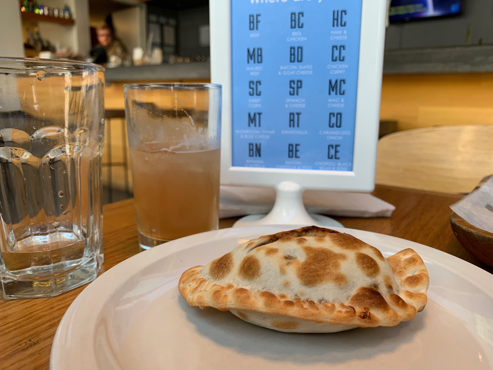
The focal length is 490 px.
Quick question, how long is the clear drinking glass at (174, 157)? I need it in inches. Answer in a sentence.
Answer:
Along its longest axis, the clear drinking glass at (174, 157) measures 4.6 inches.
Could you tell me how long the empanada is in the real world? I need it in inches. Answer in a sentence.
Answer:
In real life, the empanada is about 5.2 inches long.
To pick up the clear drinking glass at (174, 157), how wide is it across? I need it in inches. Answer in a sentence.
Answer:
The span of the clear drinking glass at (174, 157) from edge to edge is 2.6 inches.
